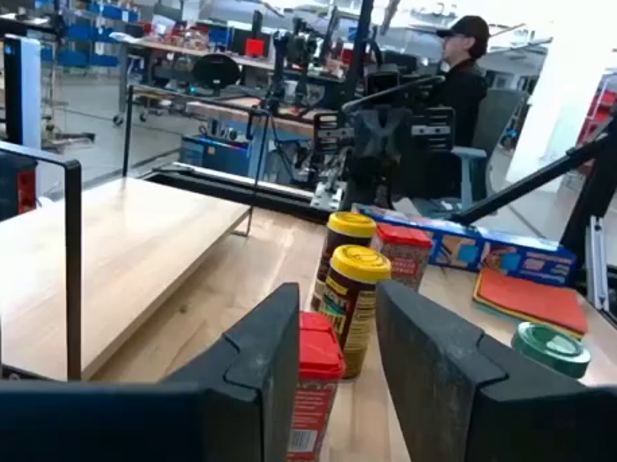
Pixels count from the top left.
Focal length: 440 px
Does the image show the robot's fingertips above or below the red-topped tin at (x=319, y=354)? above
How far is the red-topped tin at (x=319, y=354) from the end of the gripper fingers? around 170mm
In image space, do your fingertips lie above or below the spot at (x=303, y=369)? above
